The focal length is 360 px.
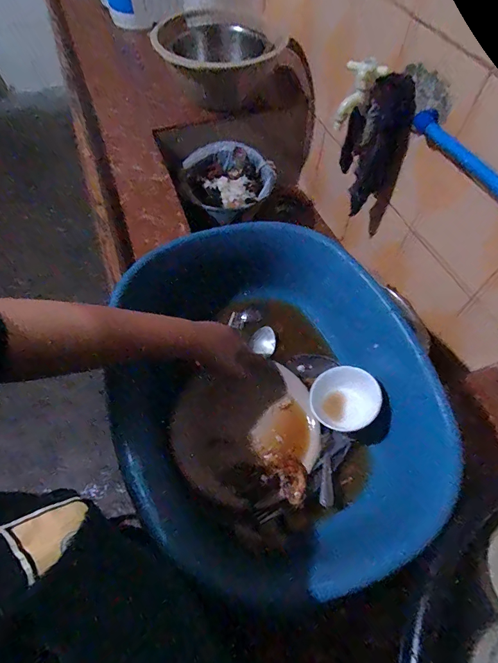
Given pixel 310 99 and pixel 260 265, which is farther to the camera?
pixel 310 99

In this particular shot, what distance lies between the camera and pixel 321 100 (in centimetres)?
101.5

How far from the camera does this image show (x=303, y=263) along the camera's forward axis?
585mm

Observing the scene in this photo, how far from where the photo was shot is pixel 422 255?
0.782 meters

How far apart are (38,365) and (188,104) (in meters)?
0.865

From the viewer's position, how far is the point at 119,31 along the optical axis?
4.222ft

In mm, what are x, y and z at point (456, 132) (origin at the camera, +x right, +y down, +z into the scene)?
(349, -335, 610)

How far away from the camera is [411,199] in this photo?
30.08 inches

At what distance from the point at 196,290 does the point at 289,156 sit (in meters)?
0.766

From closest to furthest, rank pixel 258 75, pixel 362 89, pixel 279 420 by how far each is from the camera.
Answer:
1. pixel 279 420
2. pixel 362 89
3. pixel 258 75

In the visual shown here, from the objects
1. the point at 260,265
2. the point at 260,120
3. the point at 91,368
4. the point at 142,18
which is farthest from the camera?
the point at 142,18

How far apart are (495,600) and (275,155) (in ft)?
3.700

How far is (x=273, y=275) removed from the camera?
58.9 centimetres

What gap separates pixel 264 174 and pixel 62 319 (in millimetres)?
815

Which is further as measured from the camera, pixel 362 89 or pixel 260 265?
pixel 362 89

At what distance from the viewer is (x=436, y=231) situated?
737 millimetres

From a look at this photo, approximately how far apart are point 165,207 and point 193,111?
0.352 m

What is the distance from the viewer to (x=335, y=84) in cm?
98.2

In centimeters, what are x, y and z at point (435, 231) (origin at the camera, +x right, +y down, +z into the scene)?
(37.9, -20.4, 73.8)

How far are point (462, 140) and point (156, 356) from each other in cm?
61.5

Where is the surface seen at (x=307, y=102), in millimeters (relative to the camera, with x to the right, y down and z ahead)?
(166, -650, 1028)

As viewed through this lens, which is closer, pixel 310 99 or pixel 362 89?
pixel 362 89

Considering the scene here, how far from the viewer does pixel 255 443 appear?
49.7 centimetres
